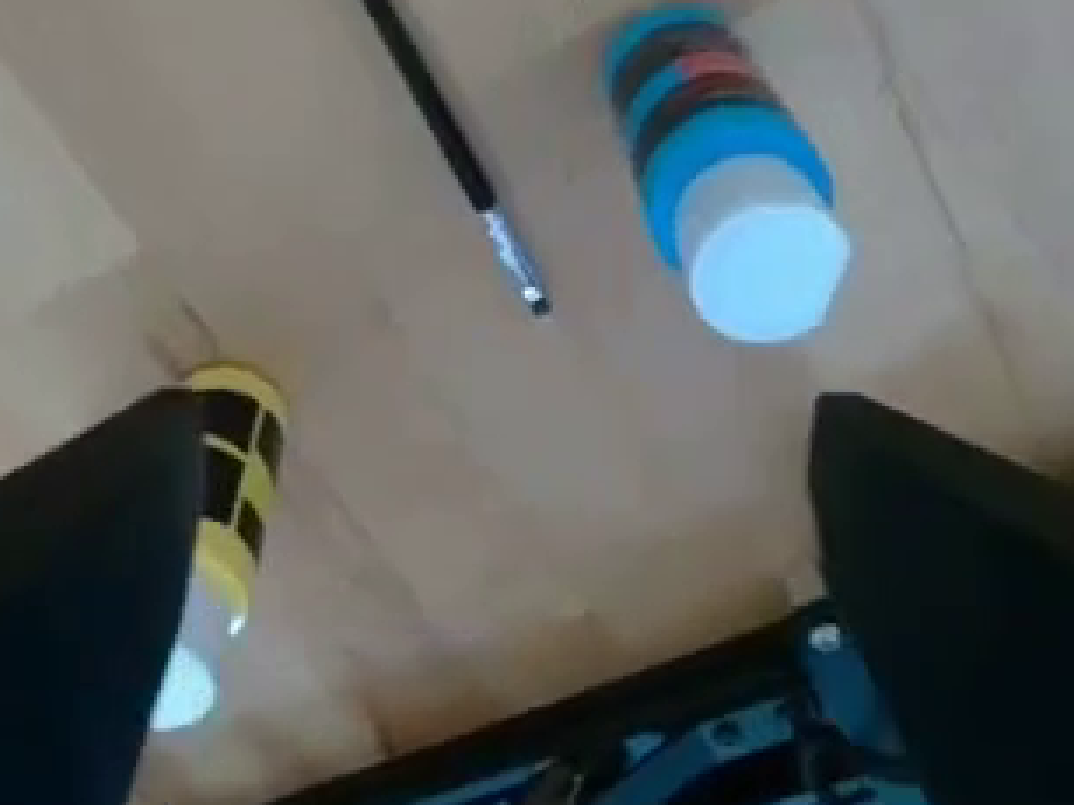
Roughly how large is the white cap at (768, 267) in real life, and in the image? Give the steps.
Actual size ≈ 3.1 cm
Edge pixels: (701, 179), (814, 326)
Size in pixels = √((814 - 701)² + (326 - 179)²) = 185 px
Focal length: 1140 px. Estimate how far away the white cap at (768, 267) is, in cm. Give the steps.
Distance from the camera = focal length × actual size / size in pixels = 1140 × 3.1 / 185 = 19.1 cm
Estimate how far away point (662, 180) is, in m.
0.207
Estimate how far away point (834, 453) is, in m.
0.100
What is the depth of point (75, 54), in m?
0.278
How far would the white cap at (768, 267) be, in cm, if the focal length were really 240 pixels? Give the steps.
Distance from the camera = focal length × actual size / size in pixels = 240 × 3.1 / 185 = 4.0 cm
